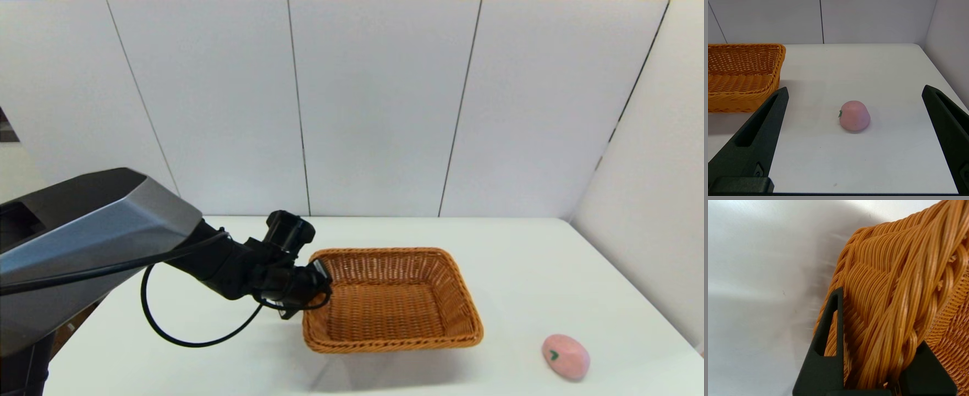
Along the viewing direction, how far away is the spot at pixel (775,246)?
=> 5.2 inches.
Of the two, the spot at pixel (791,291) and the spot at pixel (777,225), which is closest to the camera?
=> The spot at pixel (777,225).
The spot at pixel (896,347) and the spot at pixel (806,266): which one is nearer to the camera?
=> The spot at pixel (896,347).
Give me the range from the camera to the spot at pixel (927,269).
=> 2.4 inches.
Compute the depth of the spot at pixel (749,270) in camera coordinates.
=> 5.0 inches.
